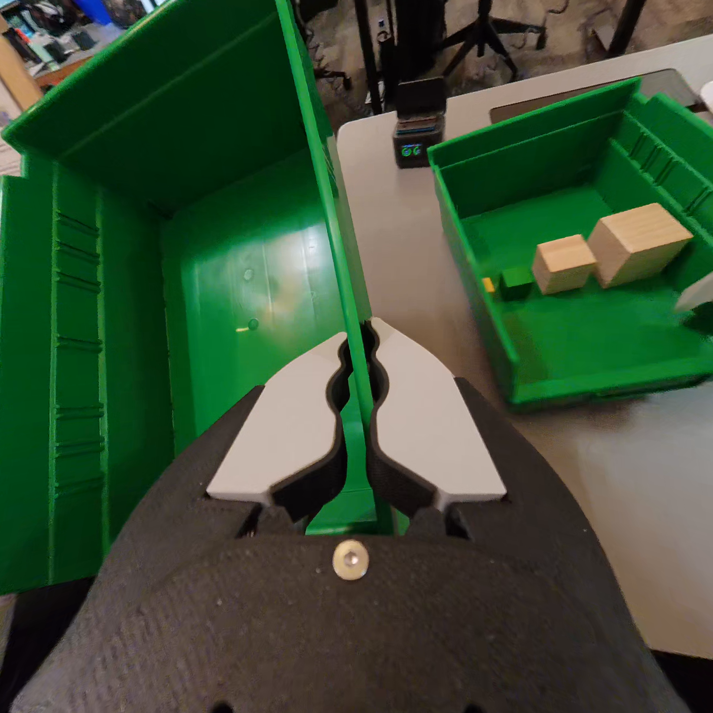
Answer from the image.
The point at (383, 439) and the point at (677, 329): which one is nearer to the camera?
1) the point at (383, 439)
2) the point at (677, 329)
1) the point at (383, 439)

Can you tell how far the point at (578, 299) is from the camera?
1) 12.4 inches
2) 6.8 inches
1) 12.4 inches

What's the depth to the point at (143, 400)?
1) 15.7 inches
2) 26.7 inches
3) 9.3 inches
3) 9.3 inches

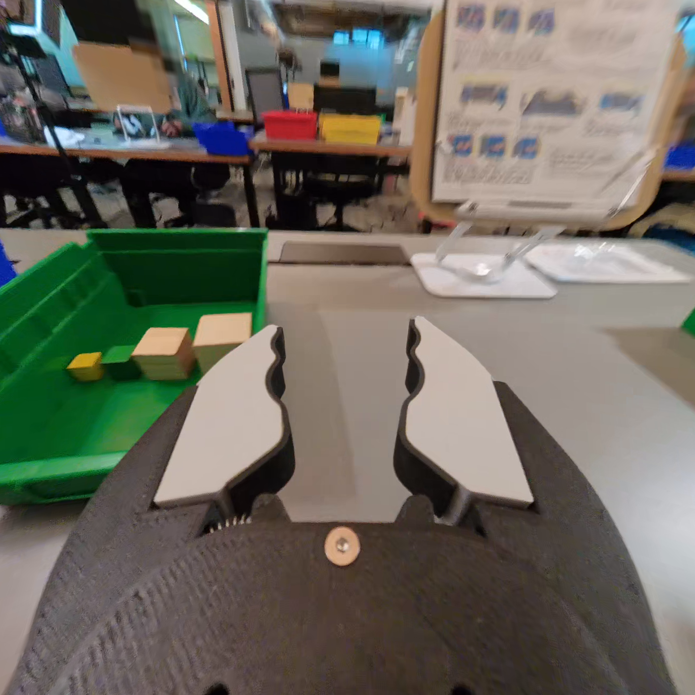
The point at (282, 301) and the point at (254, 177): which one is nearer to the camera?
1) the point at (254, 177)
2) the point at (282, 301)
2) the point at (282, 301)

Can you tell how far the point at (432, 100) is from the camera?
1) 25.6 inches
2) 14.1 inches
2) 14.1 inches

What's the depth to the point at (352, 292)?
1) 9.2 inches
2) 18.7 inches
2) 18.7 inches

